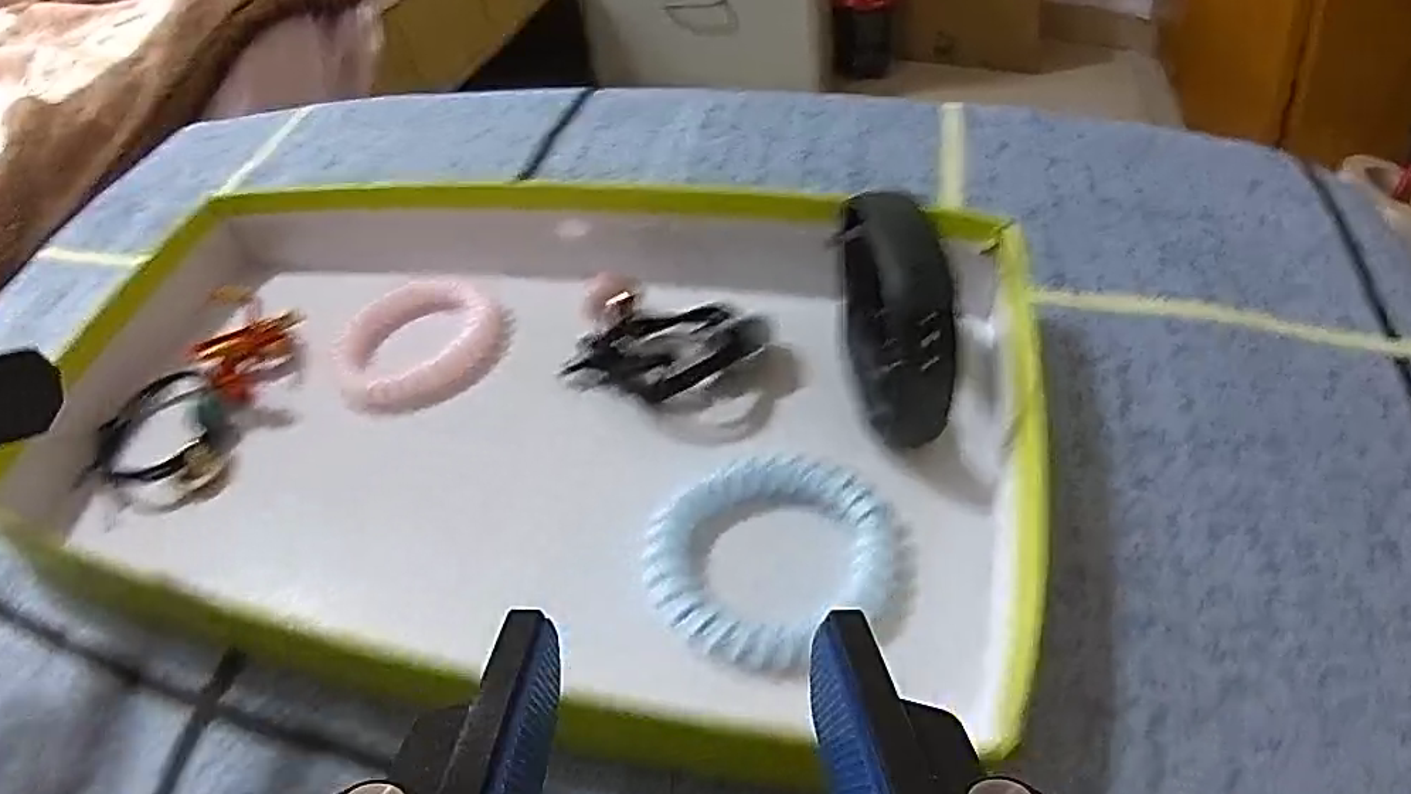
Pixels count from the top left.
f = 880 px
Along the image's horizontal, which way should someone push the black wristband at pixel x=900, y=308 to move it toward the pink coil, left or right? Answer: left
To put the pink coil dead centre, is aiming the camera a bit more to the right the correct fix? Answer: no
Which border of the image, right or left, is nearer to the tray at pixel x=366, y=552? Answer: left
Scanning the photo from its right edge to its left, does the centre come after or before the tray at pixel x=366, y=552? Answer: before
